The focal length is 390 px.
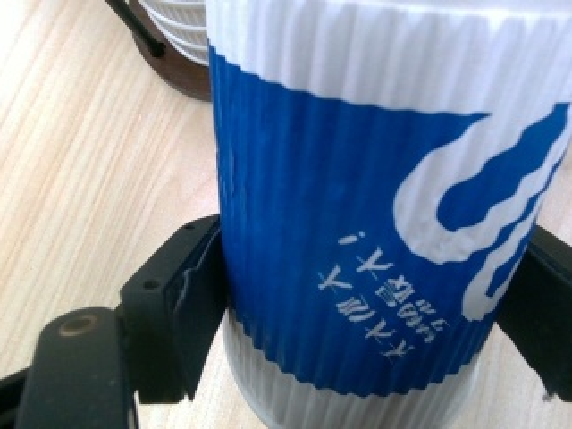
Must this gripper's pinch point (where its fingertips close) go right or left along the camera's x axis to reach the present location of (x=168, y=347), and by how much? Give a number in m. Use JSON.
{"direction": "left", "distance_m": 0.038}

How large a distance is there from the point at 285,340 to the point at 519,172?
0.148 ft

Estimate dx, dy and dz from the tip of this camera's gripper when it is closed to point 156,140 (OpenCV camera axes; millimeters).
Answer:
(-86, -46, 97)

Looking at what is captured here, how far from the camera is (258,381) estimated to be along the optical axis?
79 mm

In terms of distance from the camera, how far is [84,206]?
0.207m

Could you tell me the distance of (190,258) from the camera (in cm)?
7.6

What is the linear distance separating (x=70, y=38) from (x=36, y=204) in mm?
94

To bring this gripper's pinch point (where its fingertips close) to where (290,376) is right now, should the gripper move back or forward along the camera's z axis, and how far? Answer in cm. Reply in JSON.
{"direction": "back", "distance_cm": 4.3}

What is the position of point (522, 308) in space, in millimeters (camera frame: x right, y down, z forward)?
(47, 19, 73)

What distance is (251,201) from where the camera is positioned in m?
0.062

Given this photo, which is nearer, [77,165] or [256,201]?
[256,201]

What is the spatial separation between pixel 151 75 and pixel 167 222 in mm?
81

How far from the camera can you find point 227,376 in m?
0.186

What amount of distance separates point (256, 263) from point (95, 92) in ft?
0.637

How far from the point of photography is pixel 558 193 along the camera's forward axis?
0.597 ft

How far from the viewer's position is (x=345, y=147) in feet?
0.157

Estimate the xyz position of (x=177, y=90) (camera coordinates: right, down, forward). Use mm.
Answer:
(-57, -66, 210)

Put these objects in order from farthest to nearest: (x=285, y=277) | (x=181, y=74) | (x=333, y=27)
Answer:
(x=181, y=74), (x=285, y=277), (x=333, y=27)

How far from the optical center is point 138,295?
64 mm

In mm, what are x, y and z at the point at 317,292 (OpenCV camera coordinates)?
(5, 12, 60)

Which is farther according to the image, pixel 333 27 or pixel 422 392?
pixel 422 392

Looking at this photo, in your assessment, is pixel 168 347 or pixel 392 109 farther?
pixel 168 347

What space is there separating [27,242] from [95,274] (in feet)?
0.131

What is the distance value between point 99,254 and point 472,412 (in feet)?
0.640

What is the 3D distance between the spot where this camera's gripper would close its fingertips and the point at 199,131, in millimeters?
125

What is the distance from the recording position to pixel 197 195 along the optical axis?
20.2 centimetres

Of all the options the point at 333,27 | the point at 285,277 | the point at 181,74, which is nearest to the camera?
the point at 333,27
